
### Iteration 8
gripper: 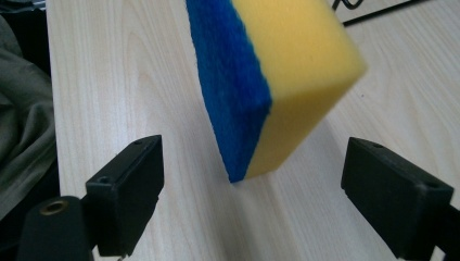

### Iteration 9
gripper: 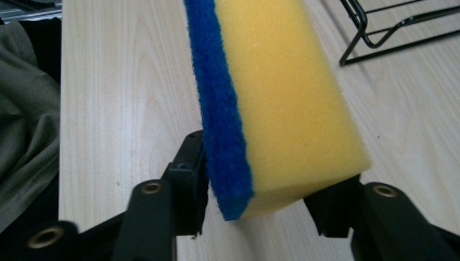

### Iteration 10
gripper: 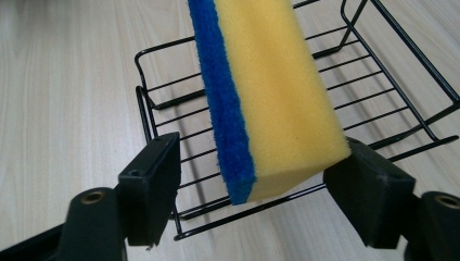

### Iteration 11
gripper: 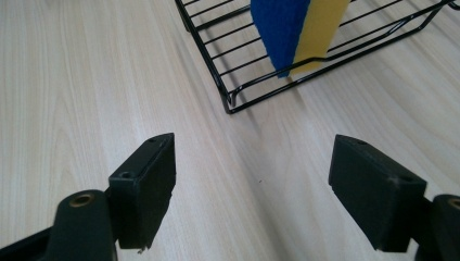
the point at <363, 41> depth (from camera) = 0.22m
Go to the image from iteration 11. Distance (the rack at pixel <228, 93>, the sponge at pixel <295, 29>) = 0.07m
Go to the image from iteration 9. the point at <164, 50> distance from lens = 0.20m
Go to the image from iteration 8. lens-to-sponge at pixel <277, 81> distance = 0.06m
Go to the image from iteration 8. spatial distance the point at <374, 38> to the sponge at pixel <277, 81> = 0.19m
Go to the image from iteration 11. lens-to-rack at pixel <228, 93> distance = 0.18m
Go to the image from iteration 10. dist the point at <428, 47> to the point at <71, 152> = 0.37m
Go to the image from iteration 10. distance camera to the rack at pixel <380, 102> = 0.22m
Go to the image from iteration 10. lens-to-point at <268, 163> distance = 0.06m
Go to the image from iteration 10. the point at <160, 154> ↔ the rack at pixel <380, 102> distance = 0.22m
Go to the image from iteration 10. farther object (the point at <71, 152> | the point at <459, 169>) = the point at <71, 152>
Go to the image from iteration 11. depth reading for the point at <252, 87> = 0.21m
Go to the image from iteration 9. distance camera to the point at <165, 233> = 0.05m
